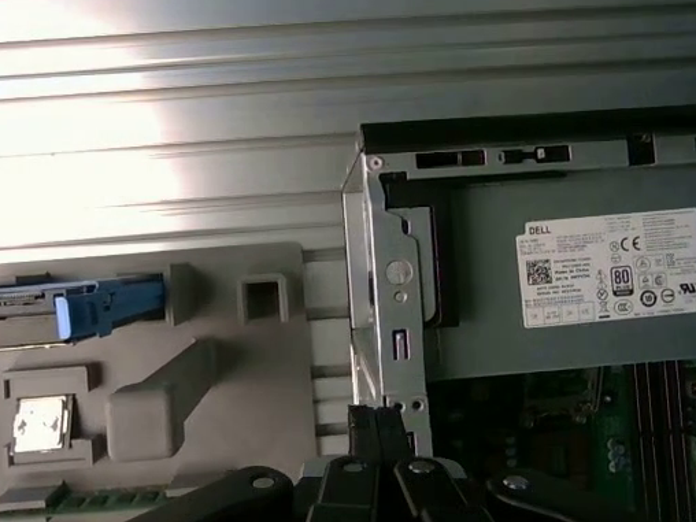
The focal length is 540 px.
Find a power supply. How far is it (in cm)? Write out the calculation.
Pixel: (582, 287)
Edge pixels: (571, 174), (588, 364)
Size in the image = sqrt((588 - 571)^2 + (364 - 174)^2) = 191 px
Actual size ≈ 7.7 cm
Depth = focal length * actual size / size in the image = 540 * 7.7 / 191 = 21.8 cm
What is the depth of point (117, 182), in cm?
37.2
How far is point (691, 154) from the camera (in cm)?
21.2
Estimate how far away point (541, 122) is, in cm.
20.9
